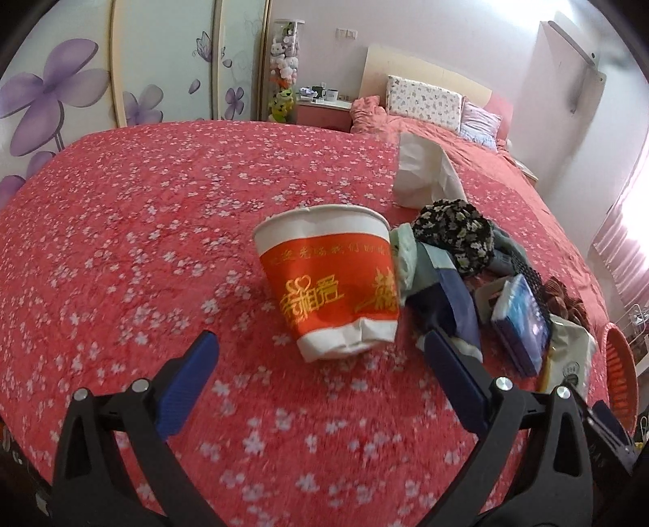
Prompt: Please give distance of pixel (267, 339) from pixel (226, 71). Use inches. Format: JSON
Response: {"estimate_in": 67.9}

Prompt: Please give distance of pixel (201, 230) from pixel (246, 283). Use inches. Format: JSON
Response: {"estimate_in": 2.9}

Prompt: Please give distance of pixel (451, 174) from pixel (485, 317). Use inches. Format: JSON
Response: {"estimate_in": 6.1}

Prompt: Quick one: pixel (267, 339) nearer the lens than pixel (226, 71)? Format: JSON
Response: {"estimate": true}

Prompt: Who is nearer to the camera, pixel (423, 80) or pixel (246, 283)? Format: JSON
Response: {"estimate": "pixel (246, 283)"}

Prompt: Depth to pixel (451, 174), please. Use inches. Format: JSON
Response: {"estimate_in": 9.0}

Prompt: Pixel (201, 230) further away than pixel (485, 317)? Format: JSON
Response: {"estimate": true}

